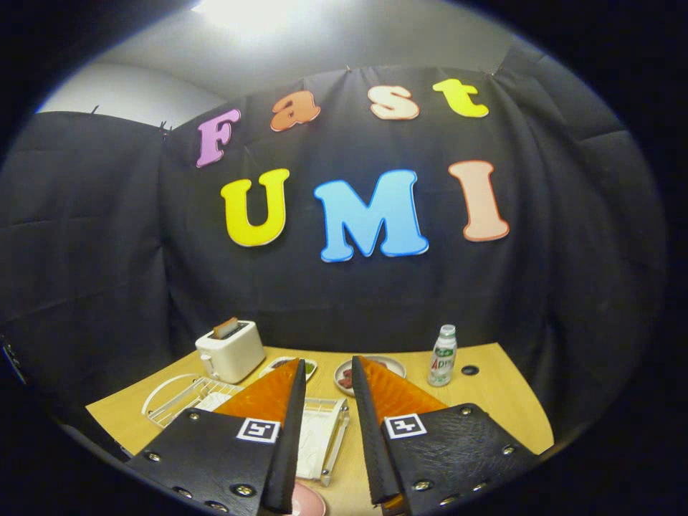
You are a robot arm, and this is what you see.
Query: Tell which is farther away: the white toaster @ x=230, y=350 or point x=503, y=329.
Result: point x=503, y=329
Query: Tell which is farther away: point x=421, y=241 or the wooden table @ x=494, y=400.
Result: point x=421, y=241
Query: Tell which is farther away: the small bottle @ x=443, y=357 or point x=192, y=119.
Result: point x=192, y=119
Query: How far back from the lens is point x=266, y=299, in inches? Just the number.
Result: 33.6
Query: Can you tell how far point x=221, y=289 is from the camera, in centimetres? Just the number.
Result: 90.2
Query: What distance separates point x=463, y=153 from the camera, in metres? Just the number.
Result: 0.661
